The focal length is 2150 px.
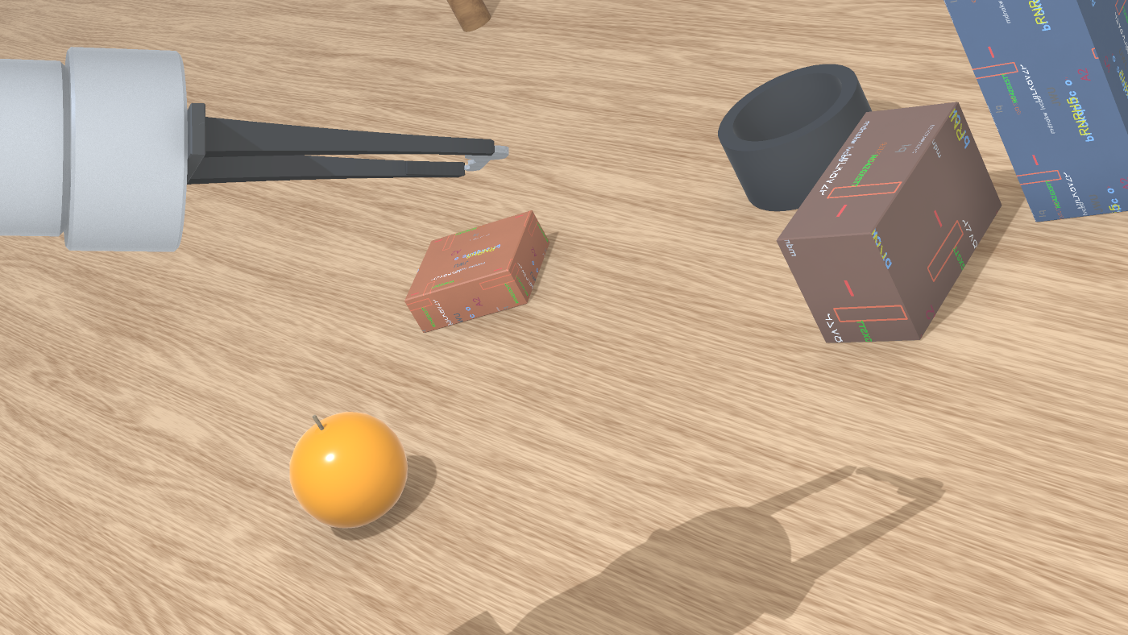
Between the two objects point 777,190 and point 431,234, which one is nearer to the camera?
point 777,190

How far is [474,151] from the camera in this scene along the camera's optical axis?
91.5cm

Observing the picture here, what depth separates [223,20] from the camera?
2.252m

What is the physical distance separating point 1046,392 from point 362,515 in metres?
0.412

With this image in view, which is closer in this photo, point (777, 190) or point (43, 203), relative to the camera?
point (43, 203)

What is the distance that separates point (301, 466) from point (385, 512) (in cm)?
5.8

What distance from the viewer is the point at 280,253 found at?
1.693 meters

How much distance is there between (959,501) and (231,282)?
0.782 metres

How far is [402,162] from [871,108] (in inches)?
21.93

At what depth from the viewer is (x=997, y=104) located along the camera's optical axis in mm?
1198

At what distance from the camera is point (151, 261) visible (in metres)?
1.801

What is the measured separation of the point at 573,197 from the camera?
1.539 meters

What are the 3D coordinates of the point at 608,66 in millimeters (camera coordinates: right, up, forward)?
(35, 198, 1700)

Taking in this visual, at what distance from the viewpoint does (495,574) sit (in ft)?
3.933

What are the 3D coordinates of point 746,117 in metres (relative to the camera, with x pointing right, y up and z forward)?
(0.120, 0.132, 1.422)

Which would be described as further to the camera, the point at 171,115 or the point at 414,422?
the point at 414,422

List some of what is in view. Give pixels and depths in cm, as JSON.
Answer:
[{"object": "box", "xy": [478, 271], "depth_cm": 144.3}]

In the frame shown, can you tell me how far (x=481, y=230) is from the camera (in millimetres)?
1492
